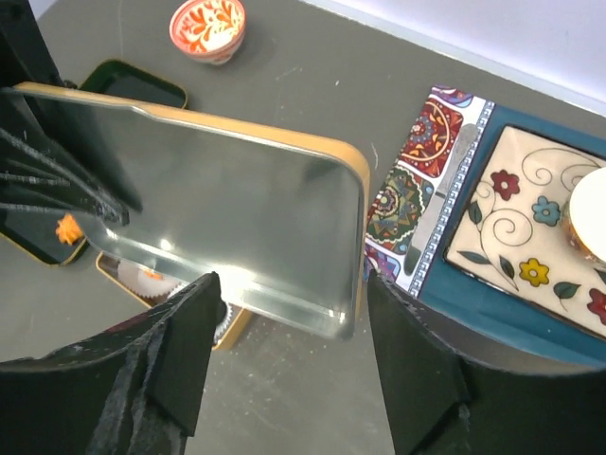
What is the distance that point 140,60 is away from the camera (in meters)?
0.608

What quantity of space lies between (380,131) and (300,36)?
21.6 cm

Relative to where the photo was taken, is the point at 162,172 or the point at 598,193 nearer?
the point at 162,172

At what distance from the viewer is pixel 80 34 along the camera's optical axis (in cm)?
64.2

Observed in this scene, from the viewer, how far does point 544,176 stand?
0.460 m

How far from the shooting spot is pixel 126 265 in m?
0.469

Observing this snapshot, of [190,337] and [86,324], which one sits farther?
[86,324]

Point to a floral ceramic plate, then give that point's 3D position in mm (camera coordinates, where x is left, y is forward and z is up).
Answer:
[529, 219], at (-274, 445, 14)

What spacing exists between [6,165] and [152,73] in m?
0.430

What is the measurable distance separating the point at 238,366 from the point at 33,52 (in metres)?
0.360

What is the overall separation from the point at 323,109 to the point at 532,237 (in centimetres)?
32.2

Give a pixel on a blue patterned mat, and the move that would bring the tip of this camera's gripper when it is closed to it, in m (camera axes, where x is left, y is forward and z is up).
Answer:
[417, 179], offset (-0.152, 0.333, 0.086)

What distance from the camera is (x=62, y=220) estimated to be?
1.705ft

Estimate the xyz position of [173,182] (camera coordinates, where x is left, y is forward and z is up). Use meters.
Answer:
(0.063, 0.181, 0.024)

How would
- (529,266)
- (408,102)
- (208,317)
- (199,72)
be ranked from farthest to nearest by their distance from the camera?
(199,72)
(408,102)
(529,266)
(208,317)

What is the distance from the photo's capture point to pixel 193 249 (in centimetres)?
21.7

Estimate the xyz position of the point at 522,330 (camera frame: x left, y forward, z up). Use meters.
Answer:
(-0.247, 0.413, -0.112)

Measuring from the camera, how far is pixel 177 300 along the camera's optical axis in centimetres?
10.9

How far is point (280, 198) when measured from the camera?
0.154 metres
